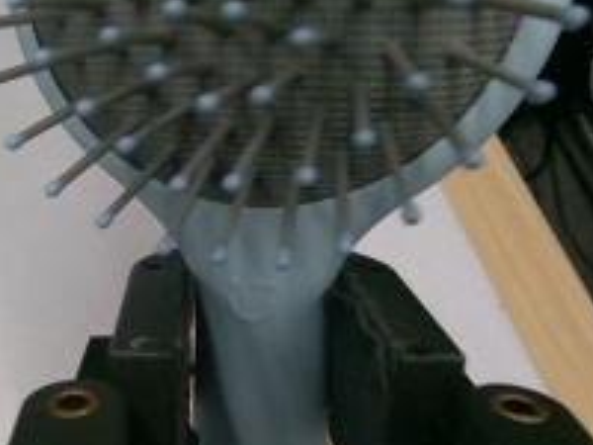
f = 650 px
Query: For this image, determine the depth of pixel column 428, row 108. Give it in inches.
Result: 3.0
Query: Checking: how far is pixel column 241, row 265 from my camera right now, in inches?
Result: 3.4
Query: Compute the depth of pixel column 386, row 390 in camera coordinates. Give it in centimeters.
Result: 7.1
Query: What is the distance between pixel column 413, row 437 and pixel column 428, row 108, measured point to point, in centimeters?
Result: 3.7
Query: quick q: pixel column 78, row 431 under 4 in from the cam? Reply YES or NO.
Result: YES
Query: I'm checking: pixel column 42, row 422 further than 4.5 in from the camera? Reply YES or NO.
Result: NO
